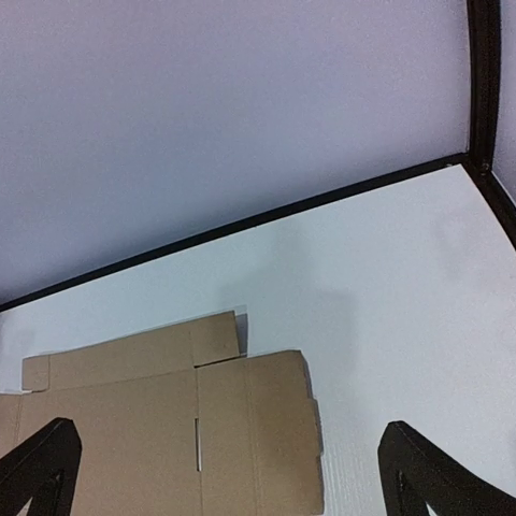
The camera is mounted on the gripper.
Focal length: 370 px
the cardboard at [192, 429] forward separation from the jaw tips along the approach axis: 192 mm
lateral correction for the cardboard: left
